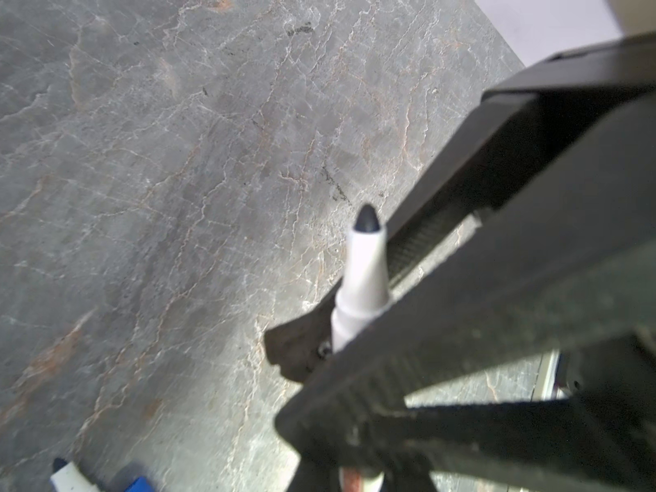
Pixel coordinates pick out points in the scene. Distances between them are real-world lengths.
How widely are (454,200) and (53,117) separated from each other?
0.22 m

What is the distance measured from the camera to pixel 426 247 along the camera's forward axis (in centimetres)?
6.3

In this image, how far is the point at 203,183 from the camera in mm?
185

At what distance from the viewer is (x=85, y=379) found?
148 millimetres

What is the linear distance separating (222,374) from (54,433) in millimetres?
70

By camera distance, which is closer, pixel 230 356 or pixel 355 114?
pixel 230 356

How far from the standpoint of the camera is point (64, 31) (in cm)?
17.8

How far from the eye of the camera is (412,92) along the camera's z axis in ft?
0.88

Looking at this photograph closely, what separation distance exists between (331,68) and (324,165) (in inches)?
3.48

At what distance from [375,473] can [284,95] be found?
22.6cm

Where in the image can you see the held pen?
(363,273)

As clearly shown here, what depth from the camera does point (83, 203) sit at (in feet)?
0.53

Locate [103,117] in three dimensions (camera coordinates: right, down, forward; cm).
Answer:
(-13.0, -7.0, 17.5)

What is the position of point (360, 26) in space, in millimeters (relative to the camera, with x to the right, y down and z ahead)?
(33, -199, 263)

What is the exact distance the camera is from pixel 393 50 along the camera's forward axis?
0.27 m

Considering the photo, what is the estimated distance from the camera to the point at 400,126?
0.25 m

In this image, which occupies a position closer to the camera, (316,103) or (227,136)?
(227,136)

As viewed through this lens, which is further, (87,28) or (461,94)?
(461,94)
